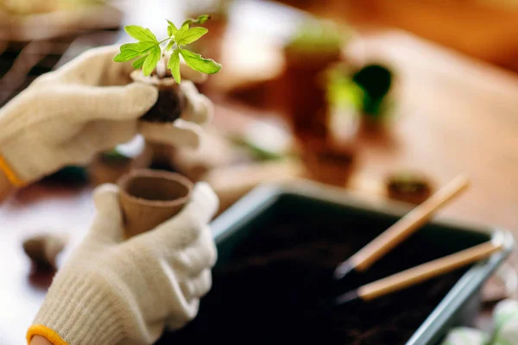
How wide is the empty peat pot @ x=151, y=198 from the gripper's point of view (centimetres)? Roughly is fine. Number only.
6
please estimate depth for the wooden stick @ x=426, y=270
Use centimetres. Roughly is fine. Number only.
86
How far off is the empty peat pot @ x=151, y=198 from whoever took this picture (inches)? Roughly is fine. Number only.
31
